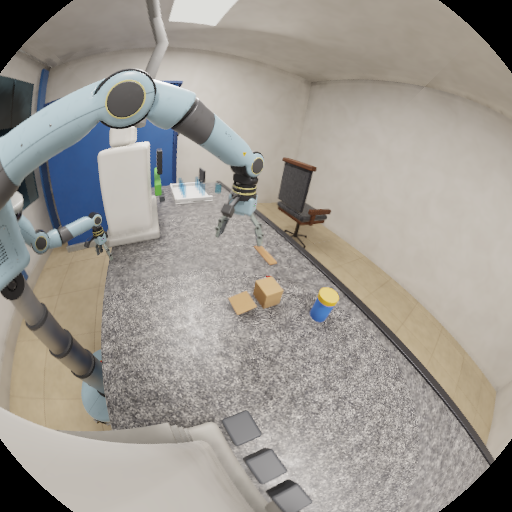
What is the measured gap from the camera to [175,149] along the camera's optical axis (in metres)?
2.267

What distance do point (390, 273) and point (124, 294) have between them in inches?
128.27

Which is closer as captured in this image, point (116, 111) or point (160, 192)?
point (116, 111)

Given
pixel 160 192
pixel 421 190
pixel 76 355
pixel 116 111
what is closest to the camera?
pixel 116 111

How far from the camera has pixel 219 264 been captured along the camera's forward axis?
92.6 centimetres

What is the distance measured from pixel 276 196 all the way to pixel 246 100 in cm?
224.4

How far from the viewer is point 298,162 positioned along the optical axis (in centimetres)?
208.1

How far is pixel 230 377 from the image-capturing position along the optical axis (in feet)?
1.610

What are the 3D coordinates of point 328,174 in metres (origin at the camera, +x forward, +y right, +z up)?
(3.213, 1.385, 1.557)

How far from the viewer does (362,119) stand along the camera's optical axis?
7.283 ft

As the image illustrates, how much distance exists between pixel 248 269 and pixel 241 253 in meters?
0.136

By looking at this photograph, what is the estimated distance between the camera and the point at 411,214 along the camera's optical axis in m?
2.016

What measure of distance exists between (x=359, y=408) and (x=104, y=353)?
869 millimetres

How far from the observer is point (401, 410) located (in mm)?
372

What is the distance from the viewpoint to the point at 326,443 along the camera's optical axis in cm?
32.4

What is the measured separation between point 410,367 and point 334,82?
4.288m

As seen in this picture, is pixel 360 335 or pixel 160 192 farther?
pixel 160 192

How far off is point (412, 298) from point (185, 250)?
9.905 feet

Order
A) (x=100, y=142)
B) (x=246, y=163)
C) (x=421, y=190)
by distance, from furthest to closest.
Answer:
(x=421, y=190) → (x=100, y=142) → (x=246, y=163)

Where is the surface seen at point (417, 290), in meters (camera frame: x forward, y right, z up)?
(2.070, 2.405, -0.514)

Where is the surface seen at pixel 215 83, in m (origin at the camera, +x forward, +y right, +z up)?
(2.177, -0.674, 2.869)

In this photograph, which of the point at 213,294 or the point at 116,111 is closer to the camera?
the point at 116,111

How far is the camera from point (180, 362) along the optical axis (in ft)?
1.637
